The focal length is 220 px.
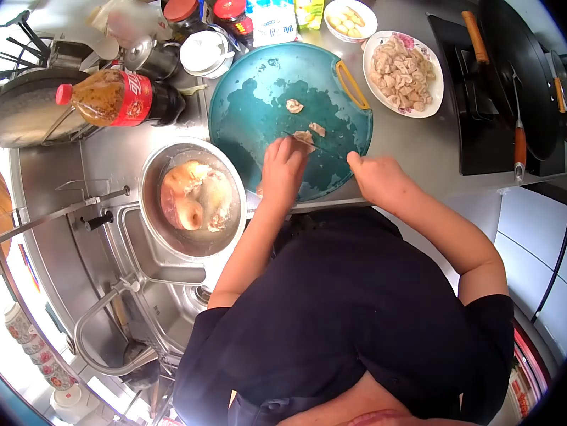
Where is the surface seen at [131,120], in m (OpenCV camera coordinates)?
(-0.269, -0.161, 0.292)

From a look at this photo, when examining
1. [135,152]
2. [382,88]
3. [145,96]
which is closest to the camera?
[145,96]

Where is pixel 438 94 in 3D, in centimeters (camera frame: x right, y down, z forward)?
(34.2, -24.7, 32.9)

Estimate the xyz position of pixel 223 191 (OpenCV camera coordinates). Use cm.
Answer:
(-13.6, -4.8, 48.1)

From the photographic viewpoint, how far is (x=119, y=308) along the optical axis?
23.50 inches

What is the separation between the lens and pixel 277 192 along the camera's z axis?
0.387 metres

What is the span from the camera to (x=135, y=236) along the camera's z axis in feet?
2.093

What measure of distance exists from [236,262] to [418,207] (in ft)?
1.069

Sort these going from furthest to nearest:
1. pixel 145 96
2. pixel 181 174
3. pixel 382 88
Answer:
pixel 181 174 → pixel 382 88 → pixel 145 96

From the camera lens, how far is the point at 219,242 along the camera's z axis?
512mm

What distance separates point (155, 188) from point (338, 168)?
44.6 cm

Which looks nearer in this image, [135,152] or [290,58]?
[290,58]

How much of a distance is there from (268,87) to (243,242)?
1.065ft

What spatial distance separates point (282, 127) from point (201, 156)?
0.192 metres

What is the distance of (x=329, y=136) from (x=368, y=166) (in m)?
0.143

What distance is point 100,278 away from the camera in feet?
1.881

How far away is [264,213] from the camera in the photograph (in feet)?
1.299

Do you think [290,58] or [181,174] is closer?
[290,58]

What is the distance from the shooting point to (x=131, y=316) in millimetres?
682

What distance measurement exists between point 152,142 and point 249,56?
33.9 centimetres

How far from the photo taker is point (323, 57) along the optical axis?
1.227 ft

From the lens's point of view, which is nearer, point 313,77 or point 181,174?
point 313,77

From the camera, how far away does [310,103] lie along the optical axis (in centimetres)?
40.8
